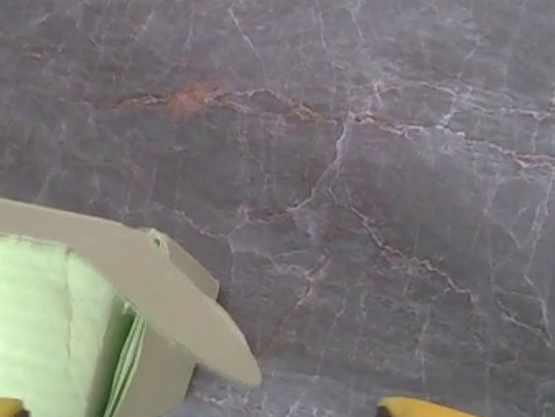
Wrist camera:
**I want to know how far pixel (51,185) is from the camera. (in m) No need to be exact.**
Looks like 0.24 m.

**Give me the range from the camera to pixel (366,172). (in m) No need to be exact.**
I'd say 0.23 m.

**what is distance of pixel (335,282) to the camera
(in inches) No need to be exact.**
Depth: 9 in.

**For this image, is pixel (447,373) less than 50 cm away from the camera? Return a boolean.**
True

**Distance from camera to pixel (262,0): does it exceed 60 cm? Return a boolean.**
False

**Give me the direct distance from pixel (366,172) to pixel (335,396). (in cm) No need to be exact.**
My estimate is 8 cm.

